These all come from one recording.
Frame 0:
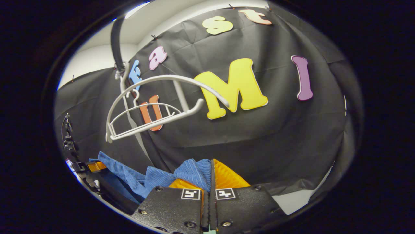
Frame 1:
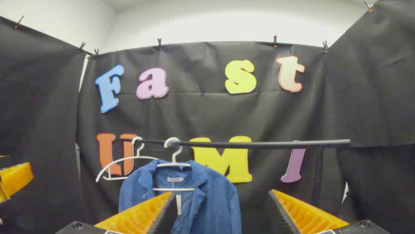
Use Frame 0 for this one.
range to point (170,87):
656 millimetres
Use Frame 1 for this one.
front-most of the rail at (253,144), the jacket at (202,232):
The rail
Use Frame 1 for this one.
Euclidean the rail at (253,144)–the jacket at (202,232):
422 millimetres
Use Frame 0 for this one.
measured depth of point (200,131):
659 millimetres
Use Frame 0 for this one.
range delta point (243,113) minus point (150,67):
-146 millimetres
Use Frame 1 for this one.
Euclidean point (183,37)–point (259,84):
994 millimetres
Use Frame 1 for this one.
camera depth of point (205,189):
540 millimetres
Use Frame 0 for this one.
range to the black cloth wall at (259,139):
543 millimetres
